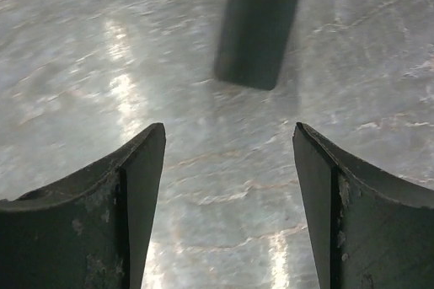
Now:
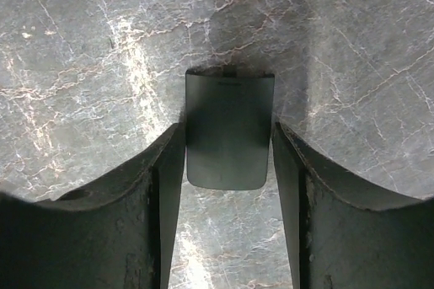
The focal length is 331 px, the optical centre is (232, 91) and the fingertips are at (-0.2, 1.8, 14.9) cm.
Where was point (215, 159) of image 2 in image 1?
[241, 60]
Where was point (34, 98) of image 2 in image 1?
out of view
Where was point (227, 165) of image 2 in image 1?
[250, 67]
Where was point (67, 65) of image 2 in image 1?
out of view
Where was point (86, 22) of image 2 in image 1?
out of view
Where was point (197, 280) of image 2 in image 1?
[201, 176]
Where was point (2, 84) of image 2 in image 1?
out of view
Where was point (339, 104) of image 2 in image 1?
[338, 25]
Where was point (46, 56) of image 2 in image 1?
out of view
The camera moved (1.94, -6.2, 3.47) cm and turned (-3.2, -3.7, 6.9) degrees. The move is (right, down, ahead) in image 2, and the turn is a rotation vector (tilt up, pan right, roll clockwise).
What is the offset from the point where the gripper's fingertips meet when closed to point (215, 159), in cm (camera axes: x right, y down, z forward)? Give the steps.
Match in image 1: (241, 60)
Lens distortion: small
Without the rotation = (241, 60) rotated by (3.2, 3.7, -6.9) degrees = (258, 39)
Disparity in y = 39 - 159 = -120 px
Pixels from centre = 39 - 91 = -52 px
Depth = (focal length * move down - pixels from centre * move ahead) / disparity = (331 * (-6.2) - (-52) * 3.47) / (-120) = (-2052.2 - (-180.44)) / (-120) = -1871.76 / (-120) = 15.6 cm
Right of the camera = (x - centre x) * depth / focal length = (215 - 232) * 15.6 / 331 = -0.8 cm
Down from the camera = (y - centre y) * depth / focal length = (159 - 91) * 15.6 / 331 = 3.2 cm
Offset = (right, down, depth) - fingertips = (-0.8, 3.2, 15.6) - (-0.2, 1.8, 14.9) = (-0.6, 1.4, 0.7) cm
Would the fingertips close on that exact spot? maybe
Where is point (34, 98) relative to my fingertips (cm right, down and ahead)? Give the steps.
Match in image 1: out of view, so can't triangulate
Estimated depth ≈ 15.1 cm
Right of the camera = (x - centre x) * depth / focal length = (34 - 232) * 15.1 / 331 = -9.0 cm
Down from the camera = (y - centre y) * depth / focal length = (98 - 91) * 15.1 / 331 = 0.3 cm
Offset = (right, down, depth) - fingertips = (-9.0, 0.3, 15.1) - (-0.2, 1.8, 14.9) = (-8.8, -1.5, 0.2) cm
Would the fingertips close on that exact spot? no
